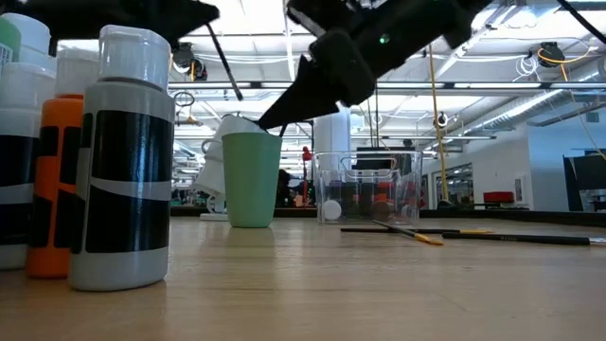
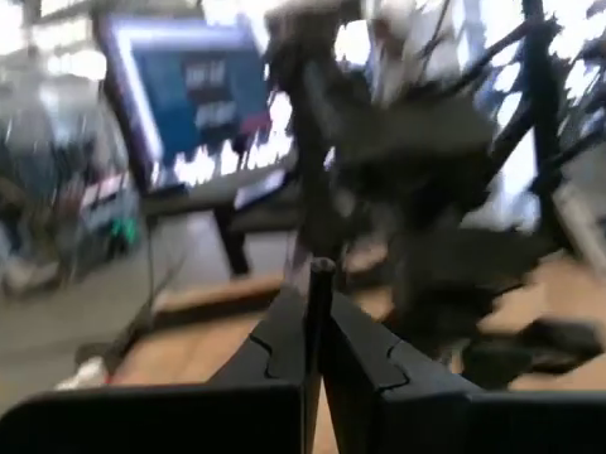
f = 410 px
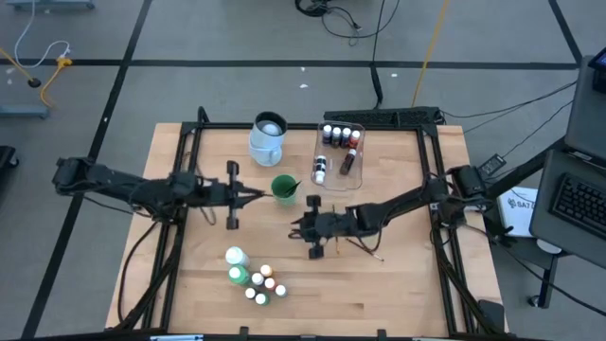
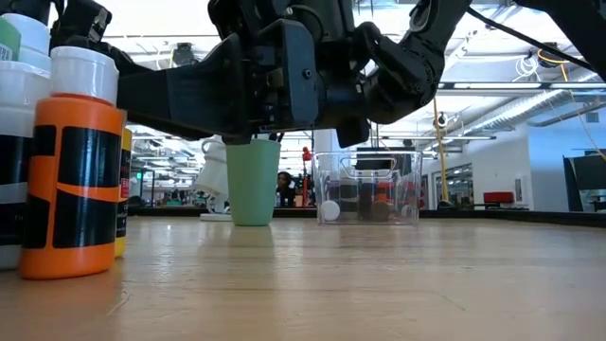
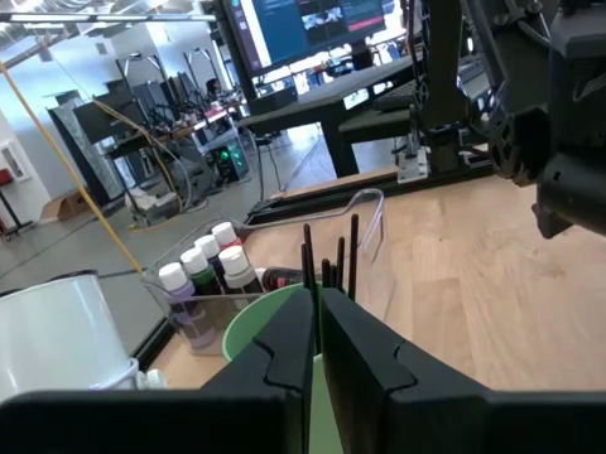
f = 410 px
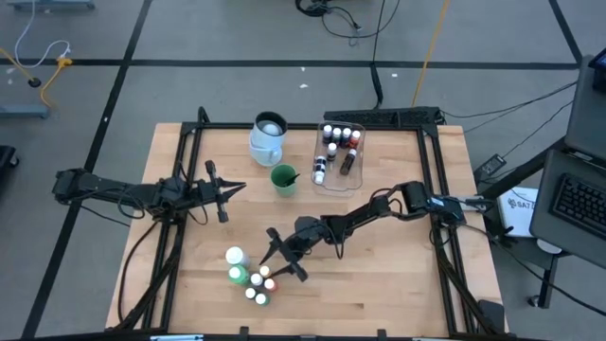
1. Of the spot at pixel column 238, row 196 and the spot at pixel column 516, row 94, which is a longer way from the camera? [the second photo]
The spot at pixel column 238, row 196.
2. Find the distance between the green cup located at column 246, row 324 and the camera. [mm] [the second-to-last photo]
About 269 mm.
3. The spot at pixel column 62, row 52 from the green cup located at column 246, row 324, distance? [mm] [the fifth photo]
Just about 5944 mm.
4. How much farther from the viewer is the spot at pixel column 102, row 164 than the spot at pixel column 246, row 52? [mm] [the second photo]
The spot at pixel column 102, row 164 is 3340 mm farther back.
